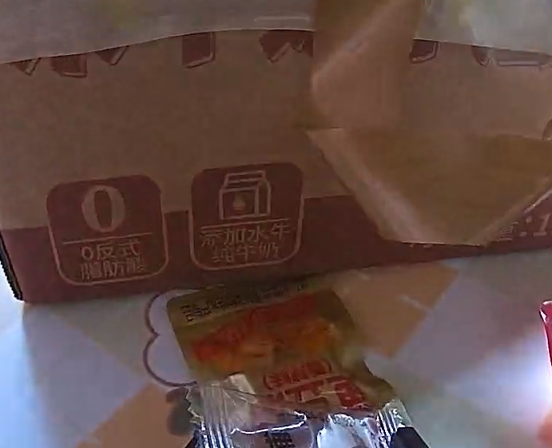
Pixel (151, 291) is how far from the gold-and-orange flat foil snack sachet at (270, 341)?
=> 4.7 centimetres
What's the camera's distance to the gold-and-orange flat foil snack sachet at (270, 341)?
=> 19.4 centimetres
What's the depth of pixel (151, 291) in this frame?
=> 20.7 centimetres
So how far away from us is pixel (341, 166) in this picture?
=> 15.2 centimetres
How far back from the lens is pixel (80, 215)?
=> 17.9 centimetres
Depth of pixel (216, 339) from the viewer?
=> 19.5 centimetres
